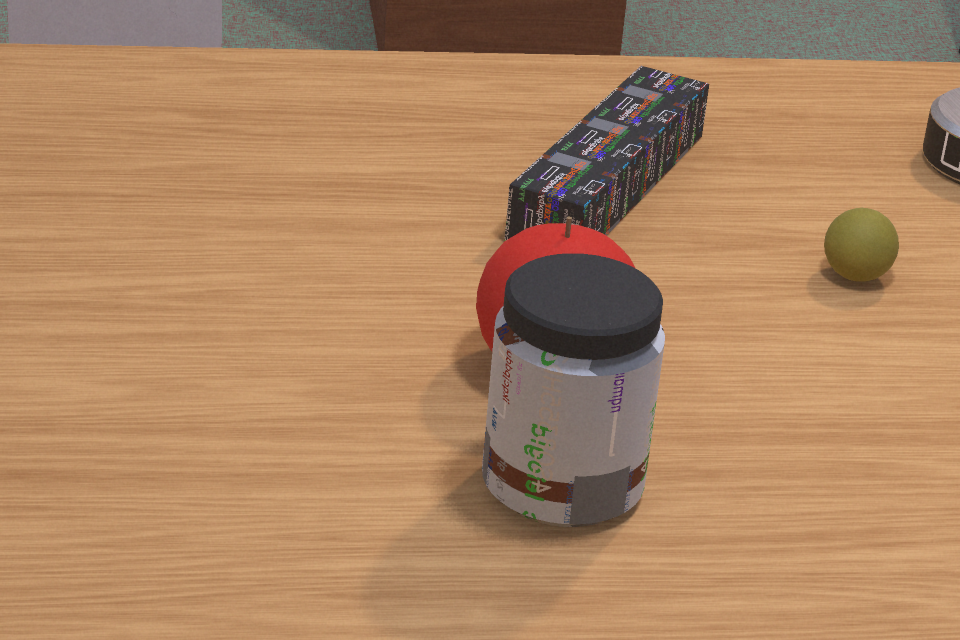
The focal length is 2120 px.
Could you estimate how far the box at (x=611, y=154) is from the camera in m?

1.18

Could you estimate how far the ball at (x=861, y=244) is from the camera in m?

1.12

Could you estimate how far the jar at (x=573, y=389) is from the camera in m?

0.90

Could you estimate how far the point at (x=346, y=616) is from the camera in m?

0.88

Could you estimate how far the point at (x=323, y=313) is from the camera in m?

1.08

Could you estimate how far the point at (x=543, y=501) is from the camera in m?

0.93

Please determine how far apart the point at (x=543, y=501) and the ball at (x=861, y=244) are. Use m.

0.29

please estimate depth for the point at (x=572, y=410)
Use m.

0.90

